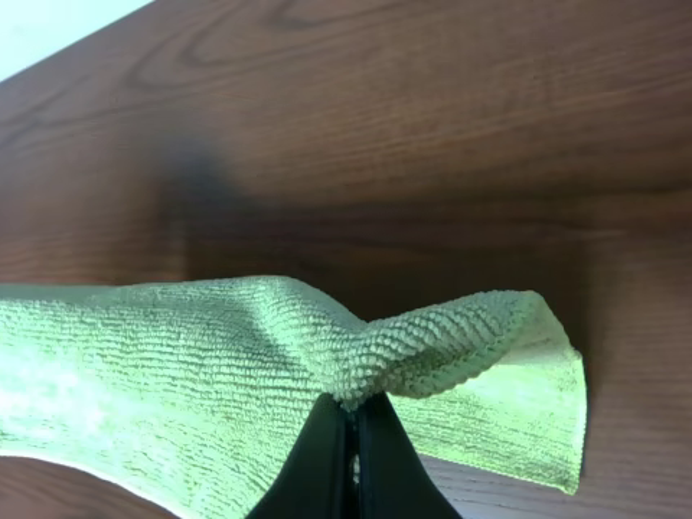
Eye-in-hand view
Give the 3D distance separating pixel (339,352) and pixel (632,476). Tell me briefly.
Pixel (632,476) lies at a distance from pixel (339,352) of about 20.2 centimetres.
Give the 3D distance separating pixel (206,173) and pixel (345,362). Tell me briefly.
Pixel (345,362) lies at a distance from pixel (206,173) of about 35.6 centimetres.
Give the 3D distance separating pixel (606,343) and pixel (364,113). Tell me briefly.
Pixel (364,113) lies at a distance from pixel (606,343) of about 22.5 centimetres.
Is pixel (345,362) at a shallower depth than pixel (632,476)? Reply YES or NO.
YES
Compared with pixel (339,352), is pixel (364,113) farther from the camera? Reply YES or NO.
YES
Is pixel (606,343) located more distant from the camera compared to pixel (206,173)? Reply YES or NO.
NO
Checking: how far is pixel (604,378) from my camera right now? Tell me briefly.
The camera sees pixel (604,378) at a depth of 23.8 centimetres.
